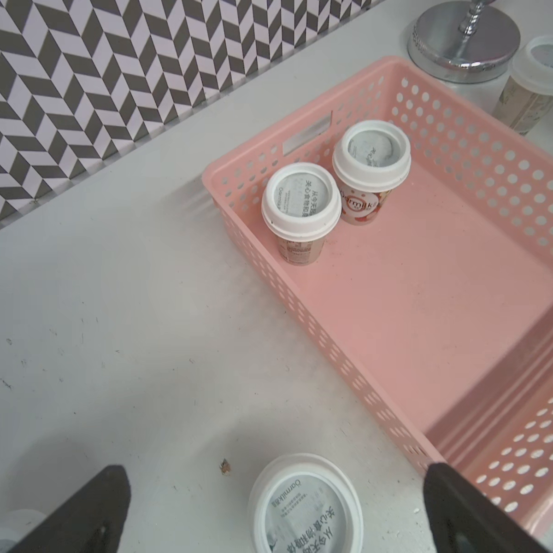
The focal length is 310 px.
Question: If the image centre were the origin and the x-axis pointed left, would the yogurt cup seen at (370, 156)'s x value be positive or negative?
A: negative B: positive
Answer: A: negative

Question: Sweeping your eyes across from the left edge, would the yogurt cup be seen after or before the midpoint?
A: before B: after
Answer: B: after

